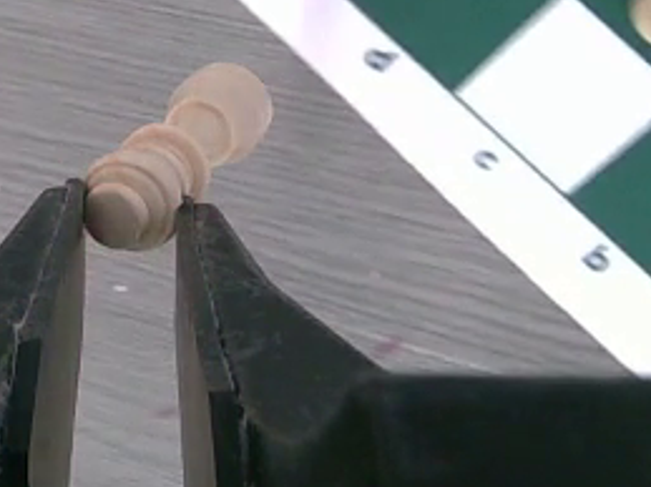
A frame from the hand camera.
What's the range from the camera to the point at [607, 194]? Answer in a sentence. Looking through the camera, the point at [607, 194] is about 25.8cm away.
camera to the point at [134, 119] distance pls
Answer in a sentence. The camera sees the point at [134, 119] at a depth of 27.3cm.
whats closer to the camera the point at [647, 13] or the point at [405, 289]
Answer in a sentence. Between the point at [647, 13] and the point at [405, 289], the one closer to the camera is the point at [647, 13].
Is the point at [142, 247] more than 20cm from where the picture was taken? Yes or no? No
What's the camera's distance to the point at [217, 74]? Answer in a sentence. Looking through the camera, the point at [217, 74] is about 17.5cm away.
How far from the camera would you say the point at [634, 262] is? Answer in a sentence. The image puts the point at [634, 262] at a depth of 26.3cm.
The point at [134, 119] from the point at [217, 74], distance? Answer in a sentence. The Euclidean distance from the point at [134, 119] to the point at [217, 74] measures 10.4cm.
